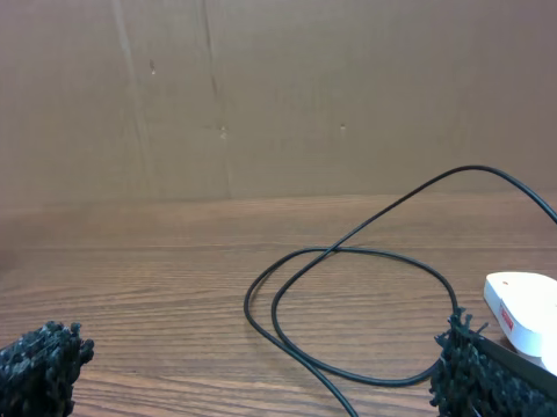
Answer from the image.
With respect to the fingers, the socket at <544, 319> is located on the right.
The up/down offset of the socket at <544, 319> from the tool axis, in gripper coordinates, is 11.6 cm down.
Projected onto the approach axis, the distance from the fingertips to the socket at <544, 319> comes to 14.3 cm.
